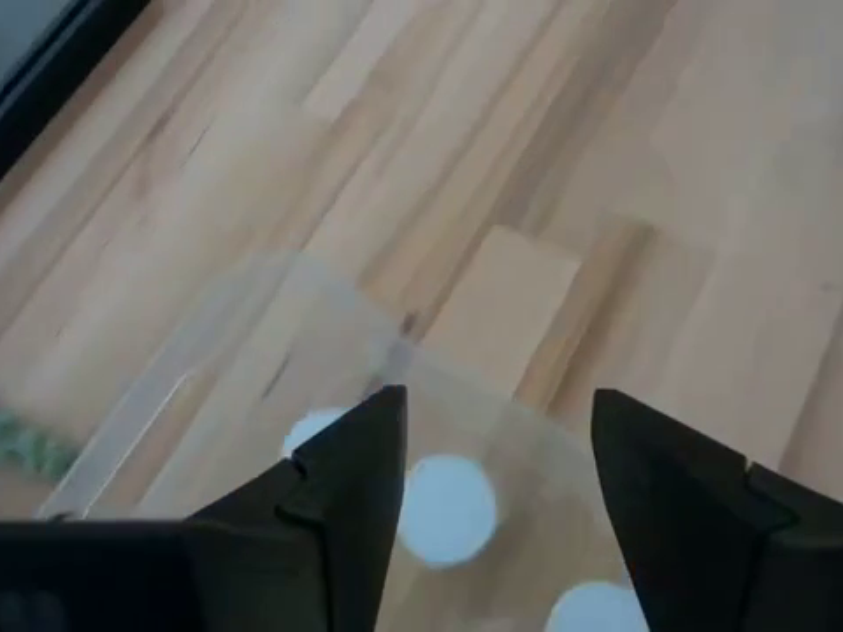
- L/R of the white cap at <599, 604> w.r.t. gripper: right
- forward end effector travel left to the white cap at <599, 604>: 44mm
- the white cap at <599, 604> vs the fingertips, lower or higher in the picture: lower
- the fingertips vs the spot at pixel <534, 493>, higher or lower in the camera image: higher
